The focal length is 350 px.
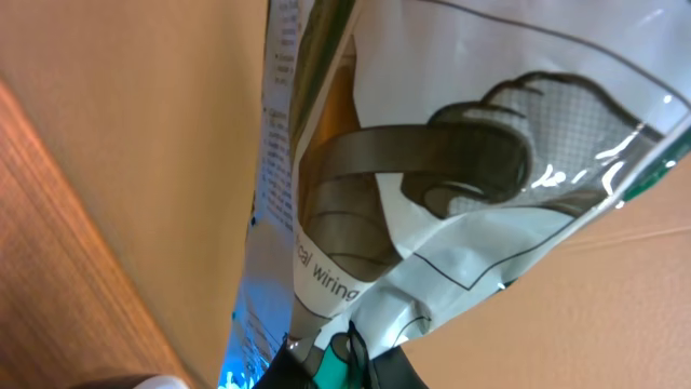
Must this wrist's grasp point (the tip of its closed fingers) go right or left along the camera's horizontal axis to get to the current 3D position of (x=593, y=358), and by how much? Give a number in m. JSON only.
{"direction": "right", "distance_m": 0.201}

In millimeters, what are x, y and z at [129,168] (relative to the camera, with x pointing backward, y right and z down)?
(-246, -151, -18)

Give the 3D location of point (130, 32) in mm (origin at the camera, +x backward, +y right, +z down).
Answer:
(-211, -129, -98)

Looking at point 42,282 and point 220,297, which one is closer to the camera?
point 42,282

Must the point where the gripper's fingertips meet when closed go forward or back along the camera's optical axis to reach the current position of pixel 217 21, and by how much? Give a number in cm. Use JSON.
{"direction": "forward", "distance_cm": 11.0}

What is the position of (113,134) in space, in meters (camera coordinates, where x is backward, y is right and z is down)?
(-0.238, -0.156, -0.041)

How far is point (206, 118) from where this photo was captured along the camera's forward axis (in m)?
0.23

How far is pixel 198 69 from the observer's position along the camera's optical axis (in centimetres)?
21.6

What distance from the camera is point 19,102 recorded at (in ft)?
0.75

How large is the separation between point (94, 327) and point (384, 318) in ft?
0.84

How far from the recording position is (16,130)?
0.22m

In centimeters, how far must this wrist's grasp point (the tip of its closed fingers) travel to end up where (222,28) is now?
18.6

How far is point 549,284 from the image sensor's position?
254 mm

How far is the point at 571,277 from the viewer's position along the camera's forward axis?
9.83 inches

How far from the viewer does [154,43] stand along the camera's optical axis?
0.21 meters

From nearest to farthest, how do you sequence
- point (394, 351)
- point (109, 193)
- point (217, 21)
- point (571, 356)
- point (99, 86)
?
point (394, 351) < point (217, 21) < point (99, 86) < point (109, 193) < point (571, 356)

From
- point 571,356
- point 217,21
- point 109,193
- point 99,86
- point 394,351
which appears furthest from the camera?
point 571,356

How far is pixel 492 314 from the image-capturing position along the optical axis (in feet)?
0.89

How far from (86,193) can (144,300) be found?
99mm

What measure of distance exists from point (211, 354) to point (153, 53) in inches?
9.97

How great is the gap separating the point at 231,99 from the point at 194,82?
2.5cm

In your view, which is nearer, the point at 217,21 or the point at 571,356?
the point at 217,21

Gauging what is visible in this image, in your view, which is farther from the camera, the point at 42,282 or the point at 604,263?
the point at 604,263

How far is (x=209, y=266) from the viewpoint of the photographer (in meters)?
0.28

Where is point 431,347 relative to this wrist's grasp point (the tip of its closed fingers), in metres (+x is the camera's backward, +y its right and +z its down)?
(-0.194, 0.074, 0.092)

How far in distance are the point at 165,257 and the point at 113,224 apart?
46 mm

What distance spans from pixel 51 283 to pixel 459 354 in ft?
0.99
